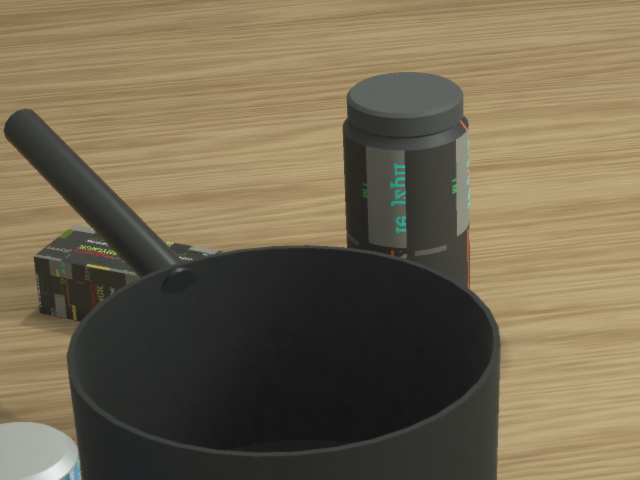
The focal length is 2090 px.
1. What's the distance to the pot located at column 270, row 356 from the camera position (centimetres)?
107.8
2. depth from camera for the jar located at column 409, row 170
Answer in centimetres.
115.1
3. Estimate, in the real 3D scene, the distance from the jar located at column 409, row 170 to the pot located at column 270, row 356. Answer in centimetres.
14.3
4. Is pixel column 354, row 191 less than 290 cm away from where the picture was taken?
yep
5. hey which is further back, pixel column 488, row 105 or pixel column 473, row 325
pixel column 488, row 105
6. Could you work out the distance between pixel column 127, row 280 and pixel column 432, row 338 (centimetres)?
23.8
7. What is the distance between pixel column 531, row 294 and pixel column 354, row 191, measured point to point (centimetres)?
14.1
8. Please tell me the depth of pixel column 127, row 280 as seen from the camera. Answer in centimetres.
120.7
